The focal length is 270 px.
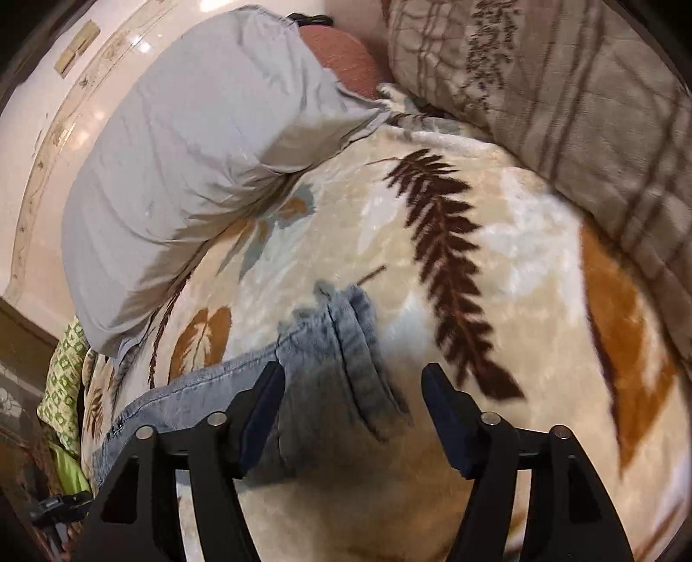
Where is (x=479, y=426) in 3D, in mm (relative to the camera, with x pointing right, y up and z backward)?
(41, -41, -69)

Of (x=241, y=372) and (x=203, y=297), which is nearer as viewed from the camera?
(x=241, y=372)

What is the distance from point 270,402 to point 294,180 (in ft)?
0.91

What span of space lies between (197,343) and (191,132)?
24.8 centimetres

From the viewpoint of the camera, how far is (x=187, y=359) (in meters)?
0.24

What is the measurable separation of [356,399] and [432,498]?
68 mm

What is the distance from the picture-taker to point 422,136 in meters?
0.21

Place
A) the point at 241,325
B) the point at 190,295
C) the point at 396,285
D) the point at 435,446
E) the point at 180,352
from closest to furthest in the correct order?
the point at 435,446 < the point at 396,285 < the point at 241,325 < the point at 180,352 < the point at 190,295

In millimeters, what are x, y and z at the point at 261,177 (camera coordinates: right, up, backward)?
(-98, 129, -261)

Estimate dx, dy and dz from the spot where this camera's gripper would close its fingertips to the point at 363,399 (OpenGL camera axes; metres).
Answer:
(0.006, -0.020, -0.007)

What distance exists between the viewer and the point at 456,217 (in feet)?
0.54

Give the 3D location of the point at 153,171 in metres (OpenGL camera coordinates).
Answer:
(-0.252, 0.159, -0.244)

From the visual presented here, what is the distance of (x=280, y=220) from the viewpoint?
27.3 centimetres

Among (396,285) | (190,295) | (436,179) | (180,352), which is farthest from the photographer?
(190,295)

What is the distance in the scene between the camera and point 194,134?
9.14 inches

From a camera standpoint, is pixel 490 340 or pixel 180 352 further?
pixel 180 352

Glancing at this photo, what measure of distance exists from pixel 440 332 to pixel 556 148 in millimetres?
147

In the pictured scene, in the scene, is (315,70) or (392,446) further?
(315,70)

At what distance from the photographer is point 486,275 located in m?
0.14

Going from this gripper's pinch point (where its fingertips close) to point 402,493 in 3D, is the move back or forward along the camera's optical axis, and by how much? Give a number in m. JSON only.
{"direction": "back", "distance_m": 0.028}

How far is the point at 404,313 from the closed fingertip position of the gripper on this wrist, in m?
0.05

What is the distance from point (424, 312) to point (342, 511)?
122mm

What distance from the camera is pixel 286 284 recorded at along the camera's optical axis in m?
0.22

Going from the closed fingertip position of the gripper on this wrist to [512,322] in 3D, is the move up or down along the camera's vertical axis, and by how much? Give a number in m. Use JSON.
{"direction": "up", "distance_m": 0.023}

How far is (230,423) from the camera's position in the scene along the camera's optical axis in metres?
0.07

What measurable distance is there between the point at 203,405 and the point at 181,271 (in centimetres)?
22.2

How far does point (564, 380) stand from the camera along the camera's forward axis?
0.287 ft
